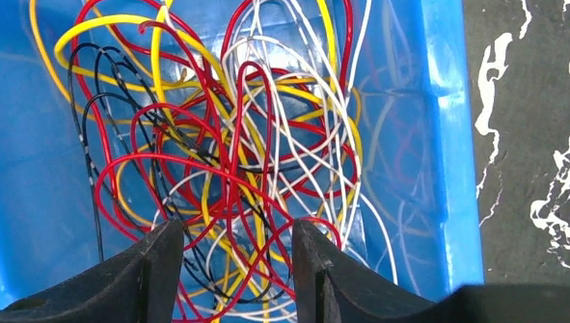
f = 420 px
At what distance from the camera does the point at (95, 40) appear in cm? 19.4 centimetres
When you look at this picture and think about how far things are from the camera, which would you say is nearer, the point at (324, 314) or the point at (285, 12)? the point at (324, 314)
From the camera's point of view, is the point at (526, 98) or the point at (8, 152) farther away? the point at (526, 98)
What is the depth value of the point at (496, 123) in cm? 23.2 centimetres
Let me know whether the point at (152, 95) is farther from the camera than 41 centimetres. Reply YES or NO. NO
Estimate how far the point at (496, 123) lies from the point at (285, 12) in the physical scene. Use cm. 12.7 centimetres
